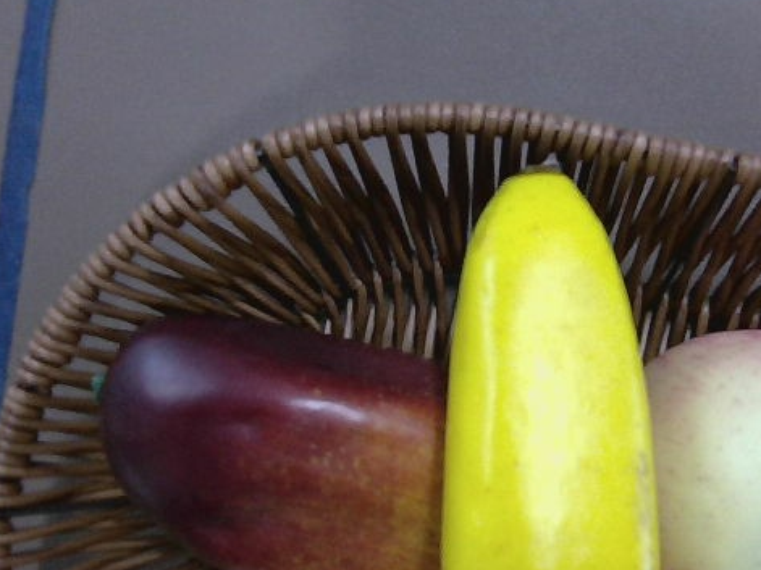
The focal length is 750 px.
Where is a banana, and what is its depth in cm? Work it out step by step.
Pixel: (550, 565)
Endpoints: (445, 449), (650, 449)
Apparent size = 650 - 445 = 205 px
Real size ≈ 3.8 cm
Distance from the camera = focal length * real size / apparent size = 750 * 3.8 / 205 = 13.9 cm
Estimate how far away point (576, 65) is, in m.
0.21
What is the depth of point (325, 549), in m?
0.16
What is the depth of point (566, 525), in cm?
12.9
